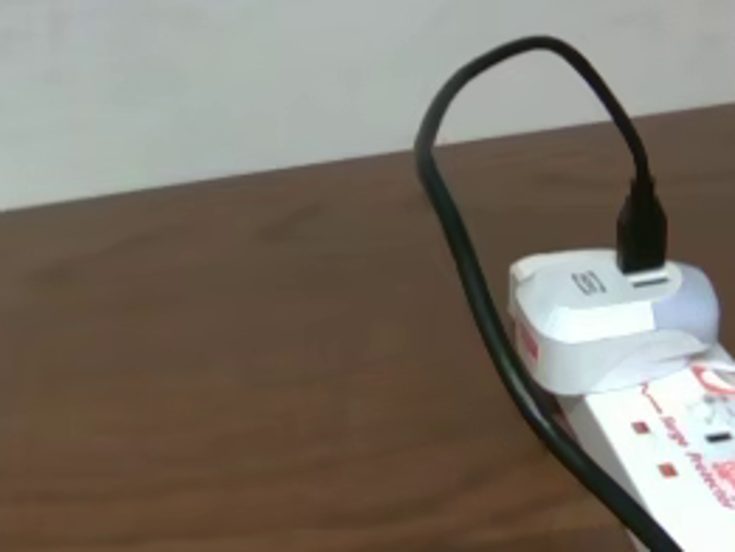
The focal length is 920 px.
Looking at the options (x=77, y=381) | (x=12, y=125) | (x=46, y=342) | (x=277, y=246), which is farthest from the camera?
(x=12, y=125)

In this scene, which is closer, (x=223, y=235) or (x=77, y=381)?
(x=77, y=381)

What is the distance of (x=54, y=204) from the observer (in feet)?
1.968

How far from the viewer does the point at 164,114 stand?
22.83 inches

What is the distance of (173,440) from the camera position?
37.3 cm

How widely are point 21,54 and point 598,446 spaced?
415mm

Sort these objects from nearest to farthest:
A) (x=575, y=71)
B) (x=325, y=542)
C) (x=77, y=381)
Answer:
(x=325, y=542)
(x=77, y=381)
(x=575, y=71)

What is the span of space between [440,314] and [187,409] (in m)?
0.127

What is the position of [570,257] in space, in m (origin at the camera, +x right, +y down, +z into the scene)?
(0.077, -0.007, 0.364)

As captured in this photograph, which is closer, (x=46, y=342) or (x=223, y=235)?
(x=46, y=342)

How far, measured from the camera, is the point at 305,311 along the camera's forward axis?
44.9 cm

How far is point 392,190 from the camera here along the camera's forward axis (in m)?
0.556

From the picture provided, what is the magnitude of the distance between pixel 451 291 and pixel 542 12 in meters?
0.230

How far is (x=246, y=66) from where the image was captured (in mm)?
574

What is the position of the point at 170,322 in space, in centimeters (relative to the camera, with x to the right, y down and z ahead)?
(-10.0, 2.4, 45.5)

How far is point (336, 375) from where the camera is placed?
40.1 cm

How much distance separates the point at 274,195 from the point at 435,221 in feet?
0.369

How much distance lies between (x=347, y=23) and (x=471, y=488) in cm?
33.8

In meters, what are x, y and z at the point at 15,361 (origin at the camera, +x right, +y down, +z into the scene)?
(-0.176, 0.043, 0.438)

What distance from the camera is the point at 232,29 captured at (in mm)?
561

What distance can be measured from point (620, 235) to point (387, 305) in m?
0.131

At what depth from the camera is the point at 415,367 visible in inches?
15.69
